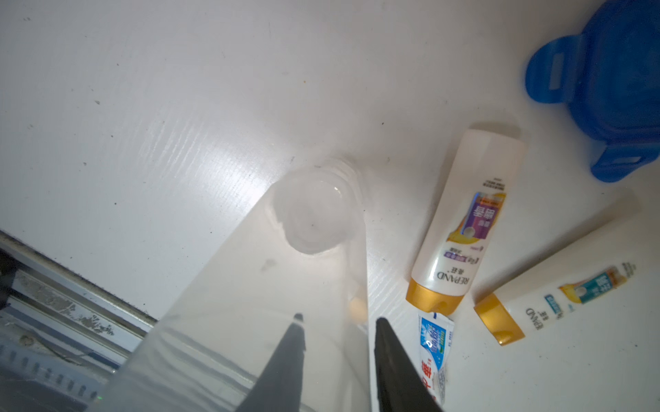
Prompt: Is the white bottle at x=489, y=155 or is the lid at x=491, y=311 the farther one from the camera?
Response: The lid.

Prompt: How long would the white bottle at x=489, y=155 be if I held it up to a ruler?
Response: 0.117 metres.

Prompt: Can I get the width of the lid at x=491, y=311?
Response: 0.018 metres.

